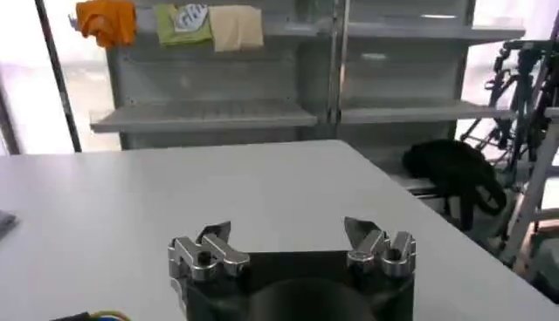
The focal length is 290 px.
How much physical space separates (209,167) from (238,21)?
0.747 m

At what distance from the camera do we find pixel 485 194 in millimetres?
1316

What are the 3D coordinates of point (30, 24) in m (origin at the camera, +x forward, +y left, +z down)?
(1.474, 1.298, -0.724)

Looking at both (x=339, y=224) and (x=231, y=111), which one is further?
(x=231, y=111)

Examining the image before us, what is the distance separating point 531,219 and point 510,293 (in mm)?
1377

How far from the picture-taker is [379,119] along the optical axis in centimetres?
131.1

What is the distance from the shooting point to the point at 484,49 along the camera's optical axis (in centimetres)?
171.2

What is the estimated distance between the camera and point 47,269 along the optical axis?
298 mm

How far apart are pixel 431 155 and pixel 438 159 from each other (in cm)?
5.0

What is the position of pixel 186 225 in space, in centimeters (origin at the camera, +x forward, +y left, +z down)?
(37.7, 12.6, 7.8)

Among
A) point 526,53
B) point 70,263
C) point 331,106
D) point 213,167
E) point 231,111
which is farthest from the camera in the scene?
point 526,53

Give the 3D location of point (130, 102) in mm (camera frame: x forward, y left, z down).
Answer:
(1455, 771, -321)

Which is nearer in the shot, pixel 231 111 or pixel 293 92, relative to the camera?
pixel 231 111

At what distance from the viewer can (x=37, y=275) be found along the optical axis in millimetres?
290

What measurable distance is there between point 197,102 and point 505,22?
1.836m

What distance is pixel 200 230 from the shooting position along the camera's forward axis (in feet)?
1.202

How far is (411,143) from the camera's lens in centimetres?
178.1

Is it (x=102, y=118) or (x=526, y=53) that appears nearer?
(x=102, y=118)

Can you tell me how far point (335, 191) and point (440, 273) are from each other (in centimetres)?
20.5

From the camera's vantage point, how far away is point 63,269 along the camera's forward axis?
298 millimetres

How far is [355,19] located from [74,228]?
61.65 inches

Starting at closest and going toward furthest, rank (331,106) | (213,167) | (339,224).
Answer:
(339,224), (213,167), (331,106)

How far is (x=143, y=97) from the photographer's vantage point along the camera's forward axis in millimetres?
1461
